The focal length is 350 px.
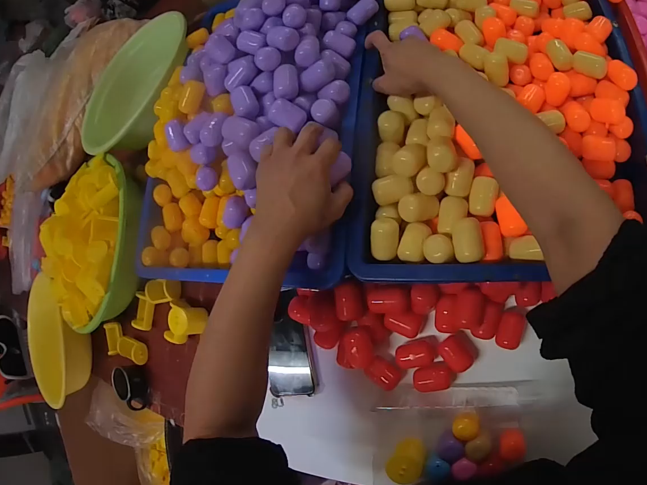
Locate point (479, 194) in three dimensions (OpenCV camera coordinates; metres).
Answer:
(0.170, -0.054, 0.354)

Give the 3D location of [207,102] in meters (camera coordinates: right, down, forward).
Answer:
(-0.172, -0.191, 0.445)

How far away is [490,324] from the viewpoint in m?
0.355

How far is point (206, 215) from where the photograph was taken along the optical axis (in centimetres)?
50.0

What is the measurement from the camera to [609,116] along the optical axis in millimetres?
279

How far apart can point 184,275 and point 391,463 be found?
0.366 metres

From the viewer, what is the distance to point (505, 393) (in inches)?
13.62

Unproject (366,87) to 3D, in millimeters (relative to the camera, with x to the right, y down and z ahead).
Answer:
(47, -196, 407)

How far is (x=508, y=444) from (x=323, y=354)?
0.260 meters

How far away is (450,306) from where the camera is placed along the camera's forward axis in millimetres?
371

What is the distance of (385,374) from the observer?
0.395 metres

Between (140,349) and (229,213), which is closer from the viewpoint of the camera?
(229,213)

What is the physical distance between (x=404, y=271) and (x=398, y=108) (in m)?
0.201

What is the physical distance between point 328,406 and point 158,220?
1.277ft

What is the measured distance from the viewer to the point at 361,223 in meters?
0.376

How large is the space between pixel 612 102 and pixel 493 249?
0.760 ft

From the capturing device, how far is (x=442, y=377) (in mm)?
369

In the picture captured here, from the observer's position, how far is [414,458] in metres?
0.330

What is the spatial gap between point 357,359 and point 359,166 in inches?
8.64
